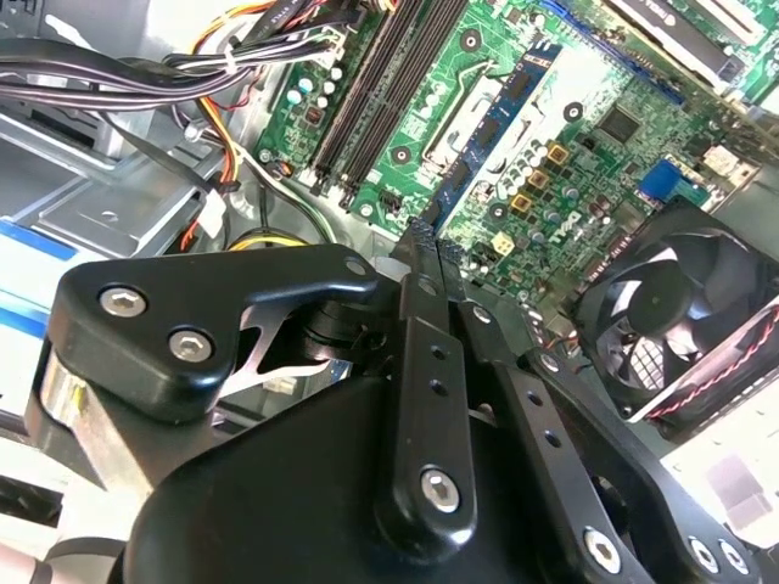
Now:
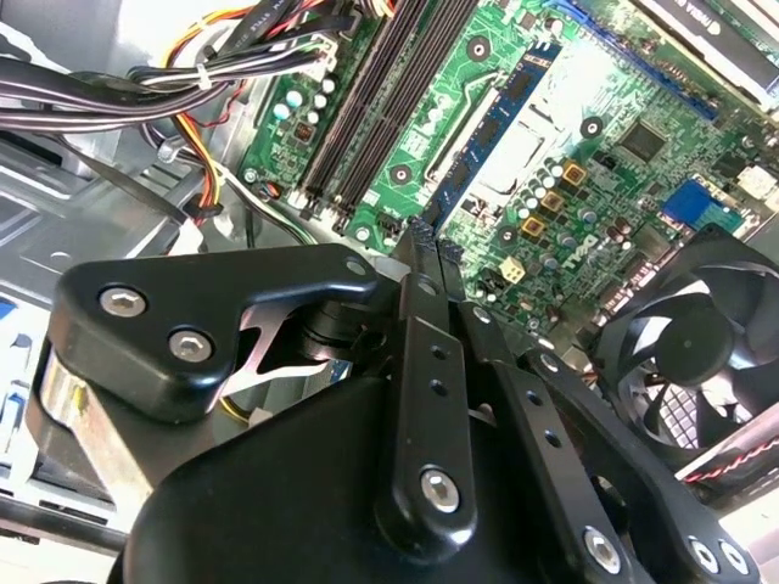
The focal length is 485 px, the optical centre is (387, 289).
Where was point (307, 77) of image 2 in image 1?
[317, 65]
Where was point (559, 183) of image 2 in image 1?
[544, 162]
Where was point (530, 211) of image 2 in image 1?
[518, 188]
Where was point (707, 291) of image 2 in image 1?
[675, 257]
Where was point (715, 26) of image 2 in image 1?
[670, 18]
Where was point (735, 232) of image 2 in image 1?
[703, 206]
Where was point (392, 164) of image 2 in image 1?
[393, 146]
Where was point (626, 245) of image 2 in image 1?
[606, 220]
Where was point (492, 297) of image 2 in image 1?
[485, 269]
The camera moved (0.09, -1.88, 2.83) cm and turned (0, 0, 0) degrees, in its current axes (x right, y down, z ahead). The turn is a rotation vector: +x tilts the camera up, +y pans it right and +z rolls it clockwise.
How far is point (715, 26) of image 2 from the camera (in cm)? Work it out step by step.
Match in image 1: (670, 18)
Lens distortion: small
Without the rotation = (670, 18) rotated by (0, 0, 0) degrees = (670, 18)
Disparity in x = 670 − 715 = -45 px
Pixels from centre = 670 − 387 = 283 px
Depth = (focal length × move right − pixels from centre × move ahead) / disparity = (485 × 0.09 − 283 × 2.83) / (-45) = (43.65 − 800.89) / (-45) = -757.24 / (-45) = 16.8 cm
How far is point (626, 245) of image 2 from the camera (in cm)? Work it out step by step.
Match in image 1: (606, 220)
Lens distortion: small
Without the rotation = (606, 220) rotated by (0, 0, 0) degrees = (606, 220)
Disparity in y = 220 − 245 = -25 px
Pixels from centre = 220 − 289 = -69 px
Depth = (focal length × move down − pixels from centre × move ahead) / disparity = (485 × (-1.88) − (-69) × 2.83) / (-25) = (-911.8 − (-195.27)) / (-25) = -716.53 / (-25) = 28.7 cm
